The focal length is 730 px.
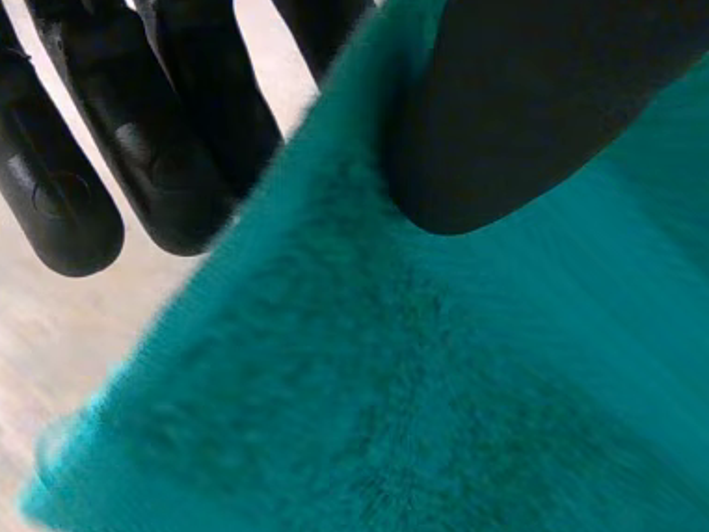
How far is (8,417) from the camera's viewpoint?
568 mm

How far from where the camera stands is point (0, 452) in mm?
561

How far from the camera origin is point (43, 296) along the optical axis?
59.4 cm

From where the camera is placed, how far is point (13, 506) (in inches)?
21.49

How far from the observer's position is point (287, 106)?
59.6 centimetres

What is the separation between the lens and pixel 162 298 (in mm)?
575

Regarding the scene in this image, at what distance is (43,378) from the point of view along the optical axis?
1.878 feet

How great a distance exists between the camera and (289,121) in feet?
1.947

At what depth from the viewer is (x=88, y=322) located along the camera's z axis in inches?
22.80
